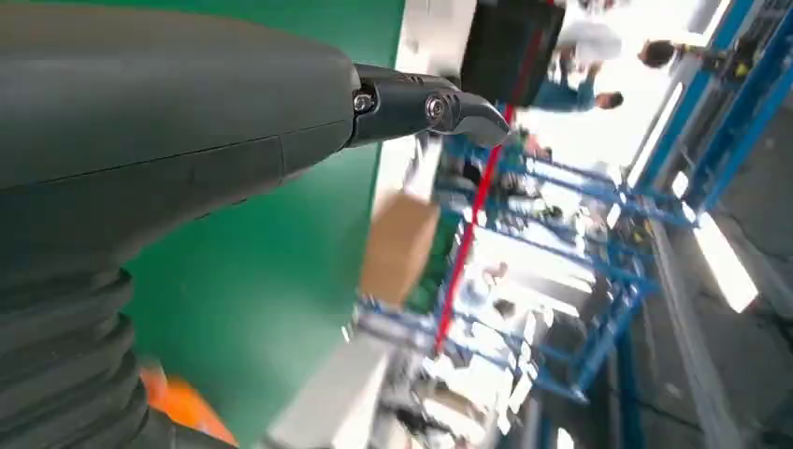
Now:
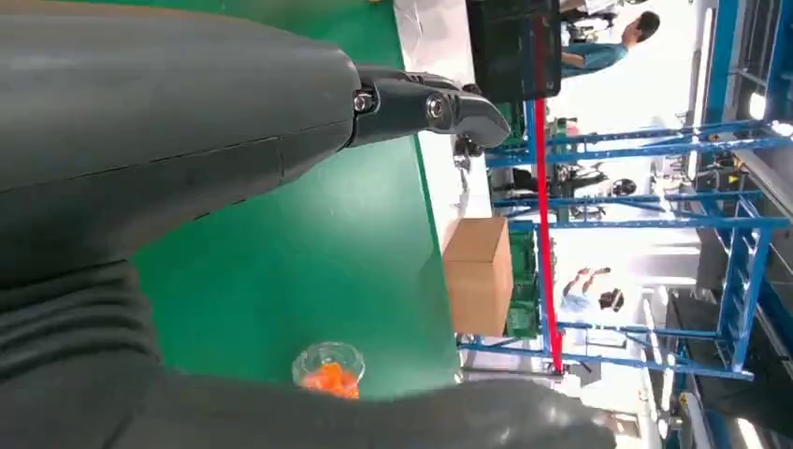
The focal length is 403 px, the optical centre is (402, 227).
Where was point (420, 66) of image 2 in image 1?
[414, 42]
